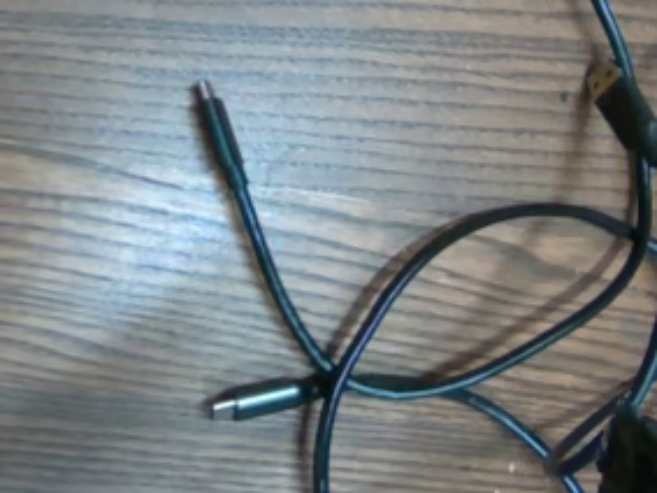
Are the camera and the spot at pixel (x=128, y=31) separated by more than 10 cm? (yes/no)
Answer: Yes.
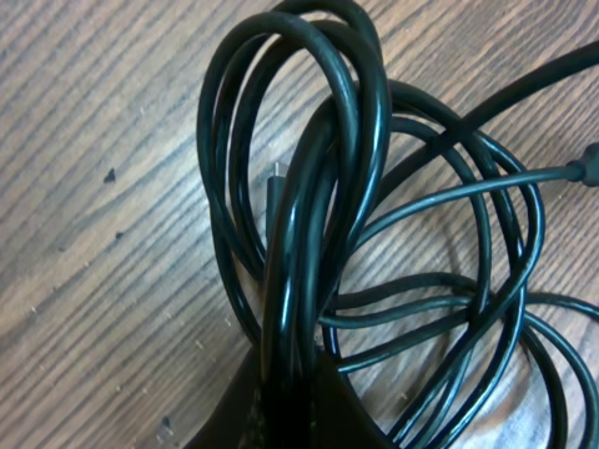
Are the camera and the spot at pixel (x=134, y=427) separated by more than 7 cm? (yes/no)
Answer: Yes.
